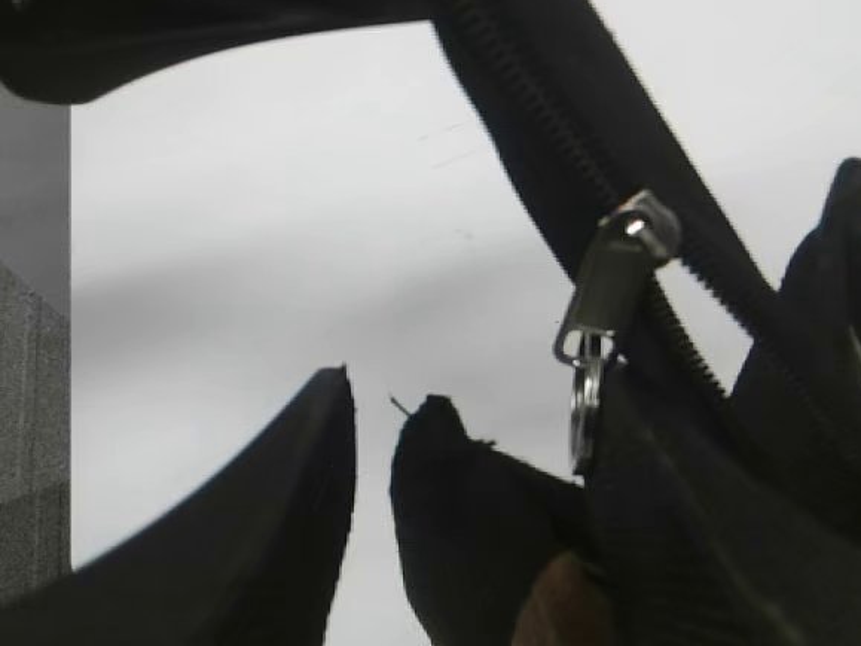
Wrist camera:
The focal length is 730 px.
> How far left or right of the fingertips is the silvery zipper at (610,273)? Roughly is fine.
18 mm to the right.
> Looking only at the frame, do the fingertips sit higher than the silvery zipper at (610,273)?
No.
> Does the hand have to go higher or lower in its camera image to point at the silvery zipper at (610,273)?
Up.
